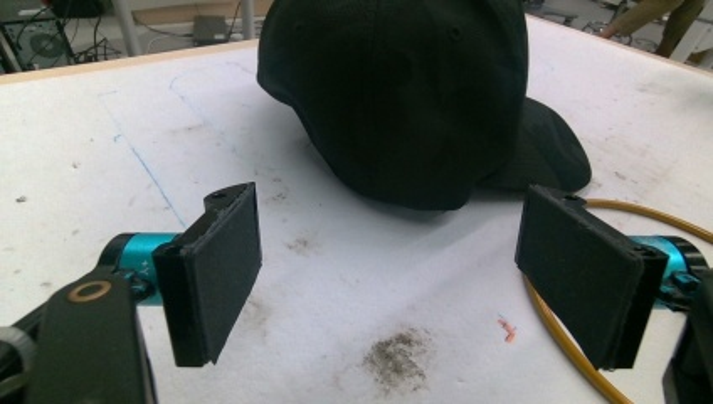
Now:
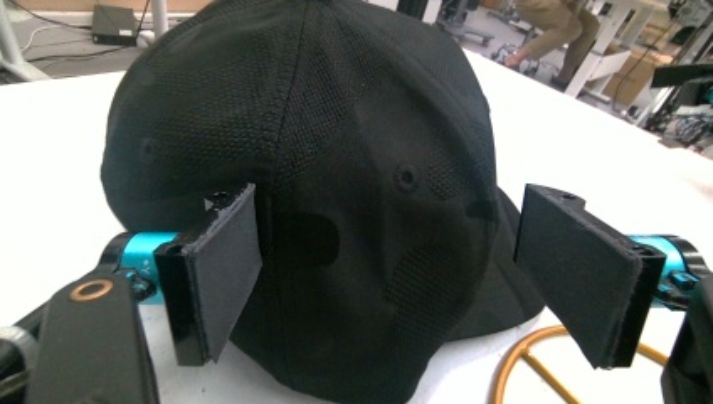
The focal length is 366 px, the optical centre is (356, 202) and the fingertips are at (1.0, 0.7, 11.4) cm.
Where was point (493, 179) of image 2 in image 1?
[519, 41]
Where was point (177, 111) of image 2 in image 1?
[317, 3]
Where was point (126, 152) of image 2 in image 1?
[285, 32]
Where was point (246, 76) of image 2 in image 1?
out of view
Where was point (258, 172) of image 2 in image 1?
[364, 28]
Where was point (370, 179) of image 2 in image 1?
[431, 30]
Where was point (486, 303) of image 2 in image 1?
[526, 169]
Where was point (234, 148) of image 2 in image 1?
[350, 18]
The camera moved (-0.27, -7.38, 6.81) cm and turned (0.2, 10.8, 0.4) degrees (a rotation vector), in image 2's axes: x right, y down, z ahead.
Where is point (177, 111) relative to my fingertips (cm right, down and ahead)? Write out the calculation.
In image 1: (317, 3)
Lens distortion: small
Without the rotation = (317, 3) rotated by (-0.2, -10.8, -0.4) degrees = (244, -3)
Parallax in y = -3 - 111 = -114 px
Pixels from centre = -3 - 202 = -205 px
Depth = (focal length * move down - pixels from centre * move ahead) / parallax = (366 * (-7.38) - (-205) * 6.81) / (-114) = (-2701.08 - (-1396.05)) / (-114) = -1305.03 / (-114) = 11.4 cm
Right of the camera = (x - centre x) * depth / focal length = (177 - 356) * 11.4 / 366 = -5.6 cm
Down from the camera = (y - centre y) * depth / focal length = (111 - 202) * 11.4 / 366 = -2.8 cm
From the fingertips = (right, down, depth) - fingertips = (-5.6, -2.8, 11.4) - (1.0, 0.7, 11.4) = (-6.6, -3.5, 0.0) cm
Between the fingers? no
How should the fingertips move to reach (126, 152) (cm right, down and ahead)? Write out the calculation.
In image 1: (285, 32)
Lens distortion: small
Without the rotation = (285, 32) rotated by (-0.2, -10.8, -0.4) degrees = (209, 25)
Parallax in y = 25 - 152 = -127 px
Pixels from centre = 25 - 202 = -177 px
Depth = (focal length * move down - pixels from centre * move ahead) / parallax = (366 * (-7.38) - (-177) * 6.81) / (-127) = (-2701.08 - (-1205.37)) / (-127) = -1495.71 / (-127) = 11.8 cm
Right of the camera = (x - centre x) * depth / focal length = (126 - 356) * 11.8 / 366 = -7.4 cm
Down from the camera = (y - centre y) * depth / focal length = (152 - 202) * 11.8 / 366 = -1.6 cm
From the fingertips = (right, down, depth) - fingertips = (-7.4, -1.6, 11.8) - (1.0, 0.7, 11.4) = (-8.4, -2.3, 0.4) cm
Between the fingers? no
